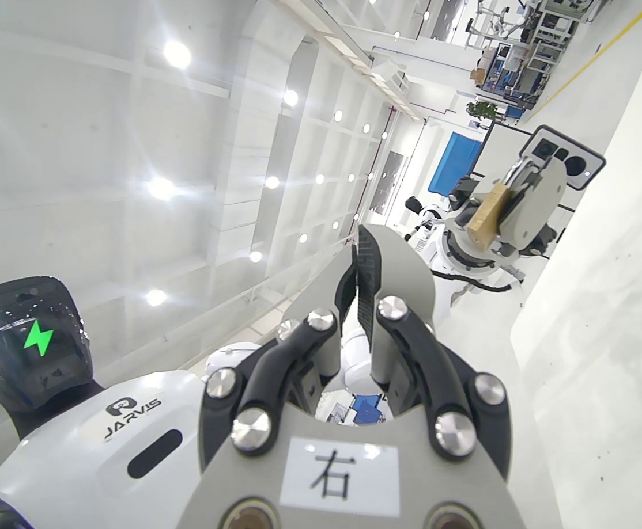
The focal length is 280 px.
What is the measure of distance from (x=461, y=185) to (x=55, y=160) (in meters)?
3.268

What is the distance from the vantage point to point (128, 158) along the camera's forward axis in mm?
2722

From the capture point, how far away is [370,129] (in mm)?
5890

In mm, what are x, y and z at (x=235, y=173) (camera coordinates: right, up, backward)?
(-1100, 1185, -3610)

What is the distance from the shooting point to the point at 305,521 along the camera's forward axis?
0.049 meters

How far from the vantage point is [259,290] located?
5066 mm

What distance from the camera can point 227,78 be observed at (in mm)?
3097

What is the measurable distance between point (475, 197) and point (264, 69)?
3.897m

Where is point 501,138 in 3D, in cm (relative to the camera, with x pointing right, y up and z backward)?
(117.0, 81.0, -162.5)

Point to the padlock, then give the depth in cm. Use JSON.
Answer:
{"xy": [486, 213], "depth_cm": 15.7}

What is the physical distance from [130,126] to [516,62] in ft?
19.048

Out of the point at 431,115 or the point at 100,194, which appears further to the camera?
the point at 431,115

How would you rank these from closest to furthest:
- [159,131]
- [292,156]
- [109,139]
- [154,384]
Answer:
1. [154,384]
2. [109,139]
3. [159,131]
4. [292,156]

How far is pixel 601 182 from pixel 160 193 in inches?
141.68

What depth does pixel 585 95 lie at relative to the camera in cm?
247.5

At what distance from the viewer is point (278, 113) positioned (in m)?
3.683

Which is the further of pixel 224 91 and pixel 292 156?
pixel 292 156

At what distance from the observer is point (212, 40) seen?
9.088 feet
